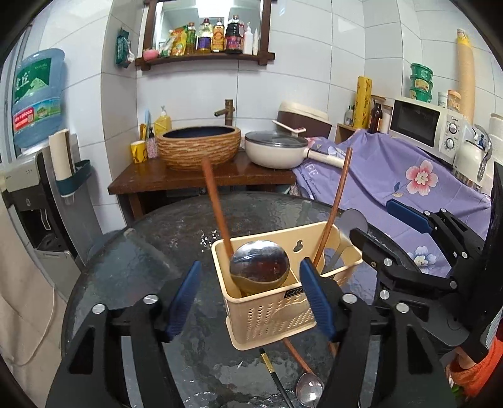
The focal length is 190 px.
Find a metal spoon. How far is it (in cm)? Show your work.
Pixel: (259, 266)
Edges: (230, 273), (288, 258)
Apparent span = √((288 − 230)² + (273 − 258)²) = 60 px
Physical span ≈ 4.8 cm
Depth = focal length × physical span / apparent span = 190 × 4.8 / 60 = 15.2 cm
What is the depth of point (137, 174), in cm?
72.9
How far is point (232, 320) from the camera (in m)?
0.164
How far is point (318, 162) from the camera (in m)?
0.764
